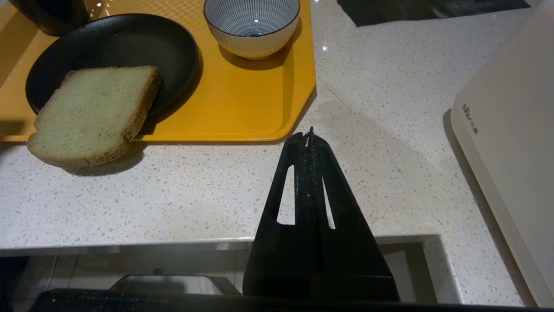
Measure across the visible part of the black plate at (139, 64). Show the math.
True size ≈ 19.7 cm
Edges: (35, 61), (196, 67)
Size in the image = √((196 - 35)² + (67 - 61)²) = 161 px
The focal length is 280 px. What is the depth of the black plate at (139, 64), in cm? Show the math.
Distance from the camera = focal length · true size / size in the image = 280 · 19.7 / 161 = 34.3 cm
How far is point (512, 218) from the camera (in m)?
0.221
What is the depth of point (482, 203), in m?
0.256
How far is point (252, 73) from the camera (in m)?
0.338
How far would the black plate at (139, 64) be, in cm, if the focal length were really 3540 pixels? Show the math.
Distance from the camera = focal length · true size / size in the image = 3540 · 19.7 / 161 = 433.2 cm
